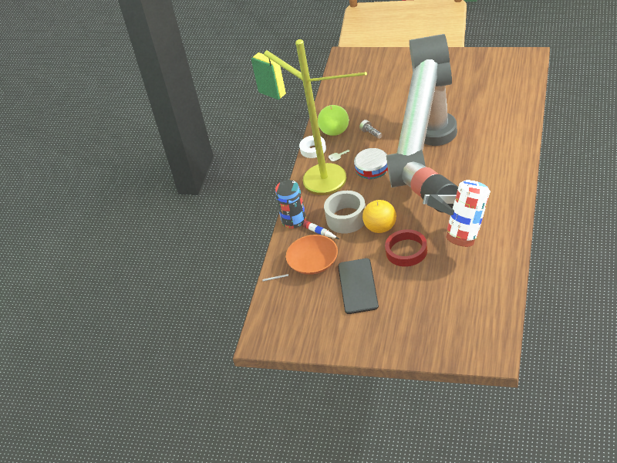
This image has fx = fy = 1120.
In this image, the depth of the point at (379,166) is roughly 9.0 ft.
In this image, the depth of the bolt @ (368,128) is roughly 9.4 ft.
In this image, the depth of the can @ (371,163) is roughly 9.0 ft.
